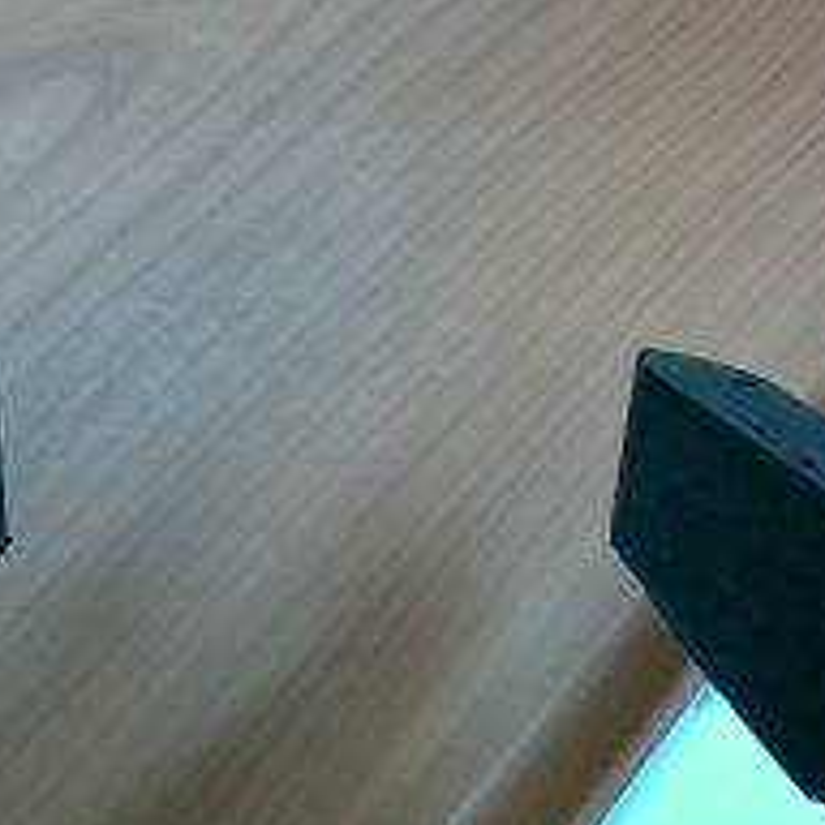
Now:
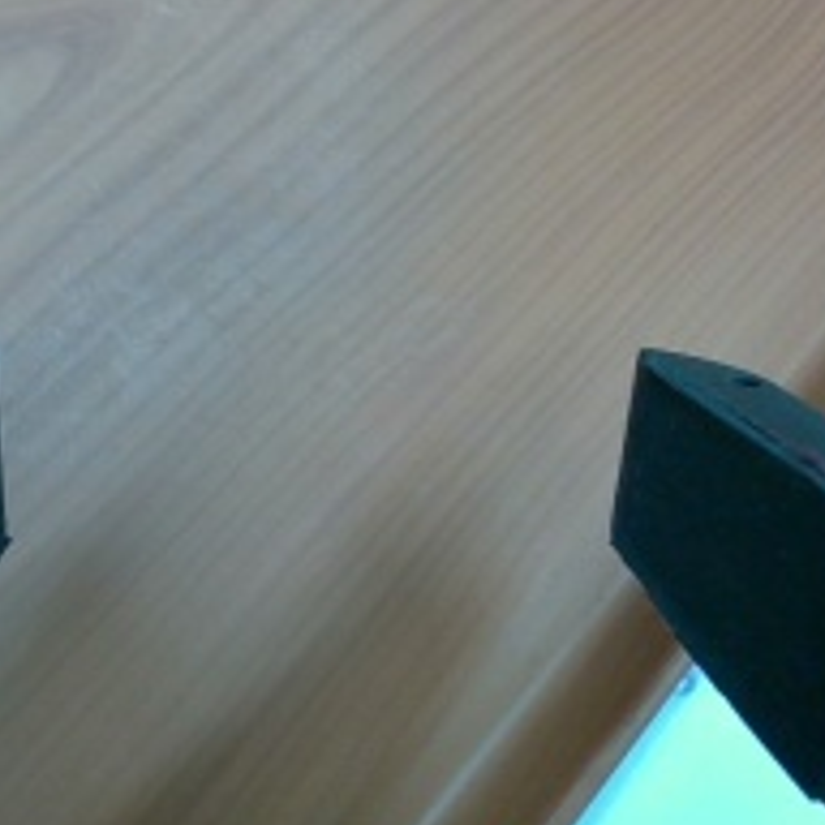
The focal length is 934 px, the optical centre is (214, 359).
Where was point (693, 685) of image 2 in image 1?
[708, 698]
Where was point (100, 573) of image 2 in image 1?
[131, 583]
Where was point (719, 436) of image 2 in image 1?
on the gripper
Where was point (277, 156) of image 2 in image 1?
[302, 180]
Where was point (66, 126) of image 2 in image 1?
[98, 150]
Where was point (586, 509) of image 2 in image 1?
[598, 518]
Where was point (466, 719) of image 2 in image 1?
[486, 729]
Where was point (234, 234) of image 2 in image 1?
[260, 254]
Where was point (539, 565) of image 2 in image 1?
[557, 579]
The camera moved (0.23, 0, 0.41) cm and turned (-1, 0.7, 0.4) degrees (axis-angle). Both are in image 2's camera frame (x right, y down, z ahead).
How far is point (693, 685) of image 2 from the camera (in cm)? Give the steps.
Match in image 1: (708, 698)
Lens distortion: small
Corrected for the turn = (708, 698) rotated by (1, -0.7, -0.4) degrees = (693, 674)
Disparity in y = 674 - 685 = -11 px
Pixels from centre = 674 - 359 = 315 px
Depth = (focal length * move down - pixels from centre * move ahead) / disparity = (934 * 0 - 315 * 0.41) / (-11) = (0 - 129.15) / (-11) = -129.15 / (-11) = 11.7 cm
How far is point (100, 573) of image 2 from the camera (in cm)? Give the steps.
Match in image 1: (131, 583)
Lens distortion: small
Corrected for the turn = (131, 583) rotated by (1, -0.7, -0.4) degrees = (121, 567)
Disparity in x = 121 - 100 = 21 px
Pixels from centre = 121 - 214 = -93 px
Depth = (focal length * move right - pixels from centre * move ahead) / disparity = (934 * 0.23 - (-93) * 0.41) / 21 = (214.82 - (-38.13)) / 21 = 252.95 / 21 = 12.0 cm
